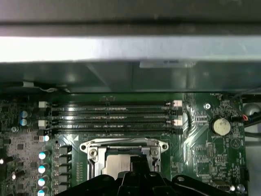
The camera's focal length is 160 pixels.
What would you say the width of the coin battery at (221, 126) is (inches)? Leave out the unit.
0.9
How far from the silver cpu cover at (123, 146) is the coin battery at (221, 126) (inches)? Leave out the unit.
4.5
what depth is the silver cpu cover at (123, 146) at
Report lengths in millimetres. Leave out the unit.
183
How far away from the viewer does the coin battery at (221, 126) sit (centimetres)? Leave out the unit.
18.4
